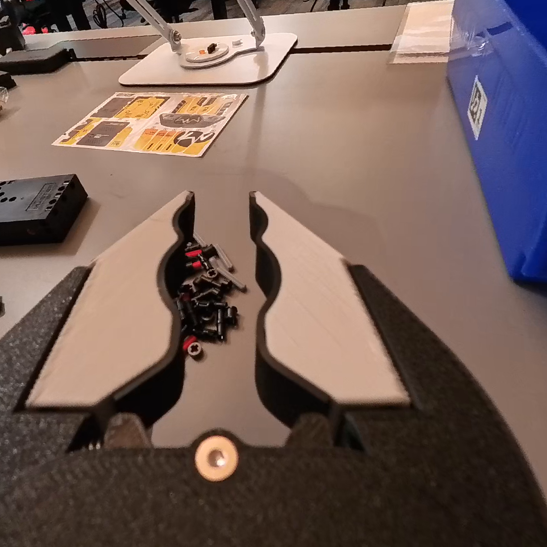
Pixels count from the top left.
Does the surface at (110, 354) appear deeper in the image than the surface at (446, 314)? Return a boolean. False
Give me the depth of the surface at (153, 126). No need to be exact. 14 in.
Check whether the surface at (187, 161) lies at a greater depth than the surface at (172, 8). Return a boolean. False
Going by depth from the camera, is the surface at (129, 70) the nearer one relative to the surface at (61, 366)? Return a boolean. False
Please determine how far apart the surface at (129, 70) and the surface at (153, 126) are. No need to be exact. 7 in.
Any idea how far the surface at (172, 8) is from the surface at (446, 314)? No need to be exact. 87 in.
